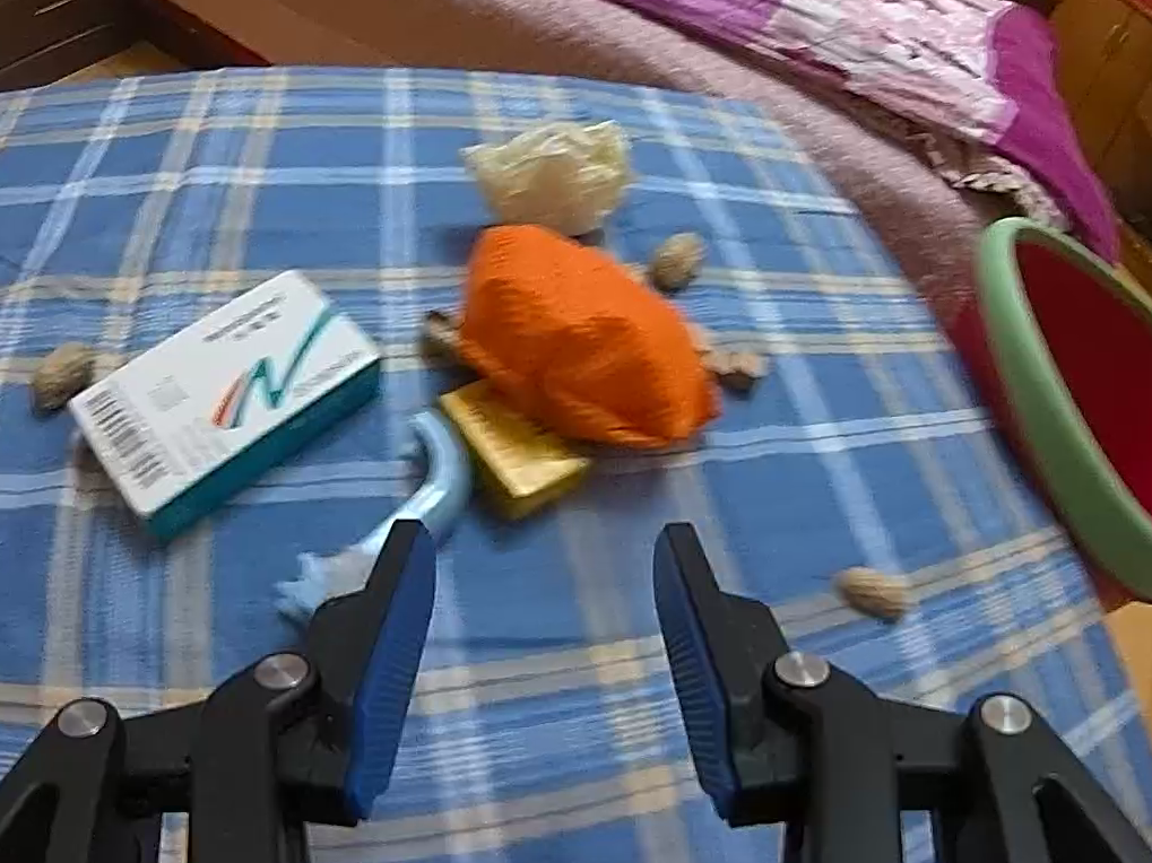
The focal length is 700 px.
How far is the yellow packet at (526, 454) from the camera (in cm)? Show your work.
Real size: about 4.2 cm
Edges: (484, 381), (552, 499)
Size in the image = sqrt((552 - 484)^2 + (499 - 381)^2) = 136 px
Depth = focal length * real size / size in the image = 700 * 4.2 / 136 = 21.6 cm
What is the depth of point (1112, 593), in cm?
24.5
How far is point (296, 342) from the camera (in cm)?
20.5
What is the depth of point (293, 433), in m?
0.20
